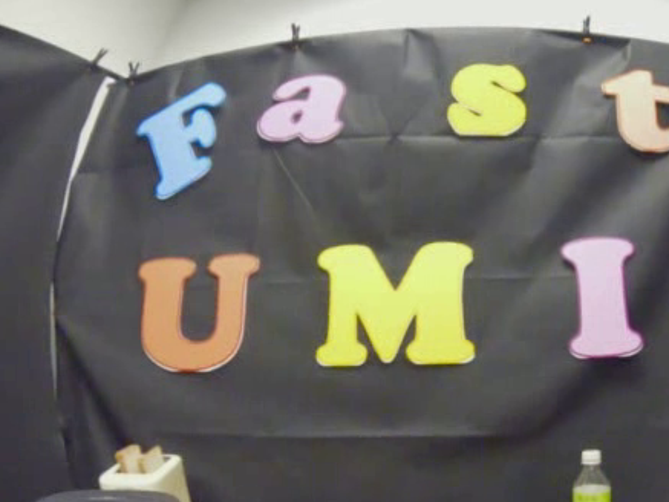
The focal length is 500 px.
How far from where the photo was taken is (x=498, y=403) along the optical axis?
0.940 metres

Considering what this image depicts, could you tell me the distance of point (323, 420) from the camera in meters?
1.046

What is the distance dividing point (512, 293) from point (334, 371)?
0.442 metres

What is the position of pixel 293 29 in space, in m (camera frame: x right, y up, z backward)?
(-0.194, 0.782, -1.396)

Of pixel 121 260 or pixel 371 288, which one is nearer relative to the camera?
pixel 371 288

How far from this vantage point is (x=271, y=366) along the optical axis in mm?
1105

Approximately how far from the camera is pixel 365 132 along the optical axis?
123.0 centimetres

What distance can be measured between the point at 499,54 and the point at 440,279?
73.2 centimetres

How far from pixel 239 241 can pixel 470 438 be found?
75.9 centimetres

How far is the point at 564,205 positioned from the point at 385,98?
562mm

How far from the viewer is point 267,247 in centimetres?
118.8

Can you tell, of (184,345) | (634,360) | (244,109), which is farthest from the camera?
(244,109)

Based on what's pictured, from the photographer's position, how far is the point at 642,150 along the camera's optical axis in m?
1.011

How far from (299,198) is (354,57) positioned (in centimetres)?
49.6

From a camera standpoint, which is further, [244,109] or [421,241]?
[244,109]

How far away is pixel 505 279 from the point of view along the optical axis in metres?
1.029

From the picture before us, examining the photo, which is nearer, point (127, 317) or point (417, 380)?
point (417, 380)

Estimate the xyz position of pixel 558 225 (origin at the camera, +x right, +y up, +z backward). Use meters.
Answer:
(0.491, 0.078, -1.024)

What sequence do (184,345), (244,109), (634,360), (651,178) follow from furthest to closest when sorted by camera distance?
(244,109) → (184,345) → (651,178) → (634,360)

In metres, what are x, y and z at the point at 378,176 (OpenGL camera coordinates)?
(0.098, 0.203, -1.183)

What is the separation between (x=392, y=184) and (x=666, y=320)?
72.7 centimetres

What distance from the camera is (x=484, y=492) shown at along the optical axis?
0.894 metres

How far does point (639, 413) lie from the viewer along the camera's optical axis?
82.9 cm
